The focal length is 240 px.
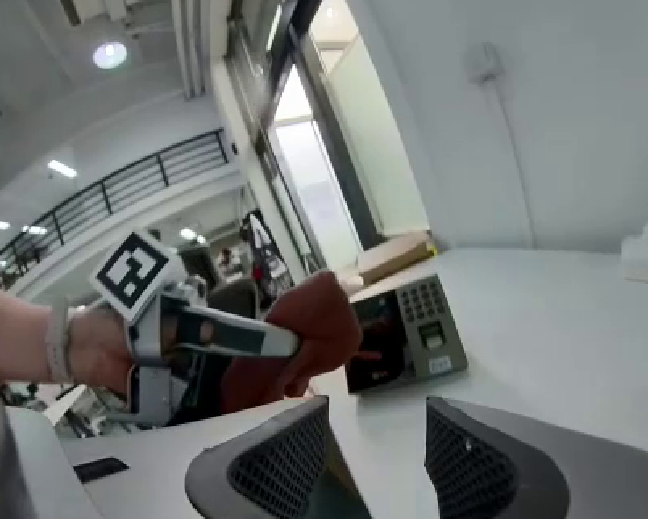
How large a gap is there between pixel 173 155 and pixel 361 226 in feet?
14.658

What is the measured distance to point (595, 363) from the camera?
144 mm

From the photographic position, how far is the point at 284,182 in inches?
128.11

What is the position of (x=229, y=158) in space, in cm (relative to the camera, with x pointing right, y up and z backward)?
(-184.9, 193.3, -457.7)

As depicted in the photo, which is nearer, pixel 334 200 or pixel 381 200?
pixel 381 200

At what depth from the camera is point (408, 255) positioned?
813 millimetres

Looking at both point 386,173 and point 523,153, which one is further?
point 386,173

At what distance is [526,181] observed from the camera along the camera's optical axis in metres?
0.481

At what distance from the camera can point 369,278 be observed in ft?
2.764

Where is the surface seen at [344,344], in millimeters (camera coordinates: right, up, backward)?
(16, -75, -208)

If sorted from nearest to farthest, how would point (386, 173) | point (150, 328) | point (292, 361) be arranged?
point (150, 328)
point (292, 361)
point (386, 173)

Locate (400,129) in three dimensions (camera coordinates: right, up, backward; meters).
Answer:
(0.258, 0.473, -0.799)

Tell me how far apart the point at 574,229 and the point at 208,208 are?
17.919 ft

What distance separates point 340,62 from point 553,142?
1.553m

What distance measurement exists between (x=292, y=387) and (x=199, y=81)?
20.119 feet

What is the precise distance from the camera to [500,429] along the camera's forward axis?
5.0cm

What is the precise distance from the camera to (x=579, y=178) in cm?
35.0

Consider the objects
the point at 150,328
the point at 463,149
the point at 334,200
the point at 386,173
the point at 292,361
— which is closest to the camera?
the point at 150,328

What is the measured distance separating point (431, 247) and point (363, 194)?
3.460 ft

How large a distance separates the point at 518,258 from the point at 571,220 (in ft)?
0.551

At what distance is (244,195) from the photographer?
483.7 cm

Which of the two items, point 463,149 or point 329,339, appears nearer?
point 329,339

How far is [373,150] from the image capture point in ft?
5.023
